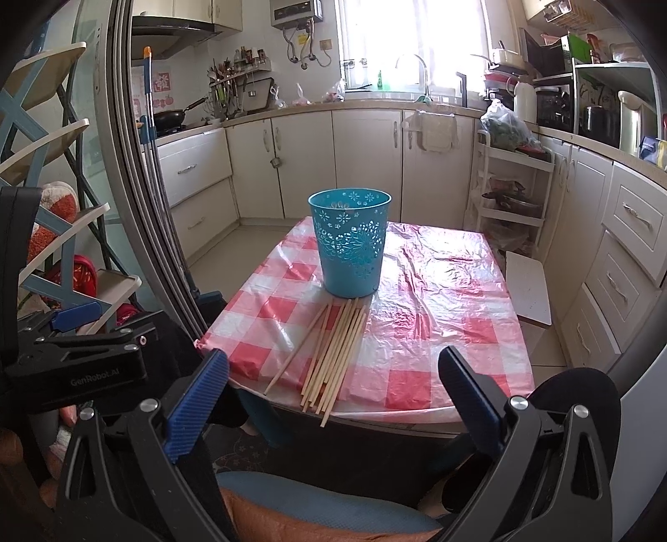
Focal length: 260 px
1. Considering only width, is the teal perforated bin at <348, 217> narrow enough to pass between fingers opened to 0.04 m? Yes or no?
no
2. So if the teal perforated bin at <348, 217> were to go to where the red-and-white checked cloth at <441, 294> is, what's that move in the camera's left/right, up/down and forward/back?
right 0.159 m, down 0.104 m and forward 0.077 m
